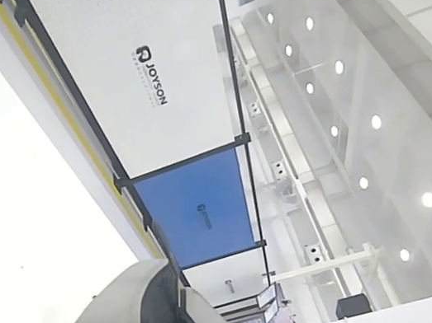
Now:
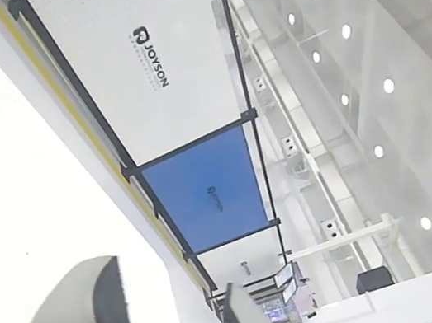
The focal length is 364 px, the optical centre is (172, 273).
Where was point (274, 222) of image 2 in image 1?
[260, 243]
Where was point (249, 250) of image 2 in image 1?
[234, 269]
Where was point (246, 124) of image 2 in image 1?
[239, 147]
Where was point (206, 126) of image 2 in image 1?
[200, 145]
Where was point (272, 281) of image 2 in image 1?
[255, 301]
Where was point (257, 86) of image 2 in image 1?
[251, 111]
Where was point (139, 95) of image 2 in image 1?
[137, 110]
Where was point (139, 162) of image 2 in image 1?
[132, 175]
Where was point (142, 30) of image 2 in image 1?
[145, 49]
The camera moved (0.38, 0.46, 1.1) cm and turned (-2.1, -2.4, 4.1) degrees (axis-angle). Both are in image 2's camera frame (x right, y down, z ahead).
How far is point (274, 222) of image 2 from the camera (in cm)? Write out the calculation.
Match in image 1: (260, 243)
Lens distortion: small
With the camera's turn undone = (260, 243) rotated by (2.1, 2.4, -4.1) degrees = (274, 222)
Shift in x = 274 − 274 = 0 px, too small to triangulate
Estimated depth ≈ 267.1 cm
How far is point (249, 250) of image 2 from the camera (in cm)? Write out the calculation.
Match in image 1: (234, 269)
Lens distortion: small
With the camera's turn undone = (234, 269) rotated by (2.1, 2.4, -4.1) degrees = (249, 251)
Shift in y = 251 − 250 = 1 px, too small to triangulate
Estimated depth ≈ 285.0 cm
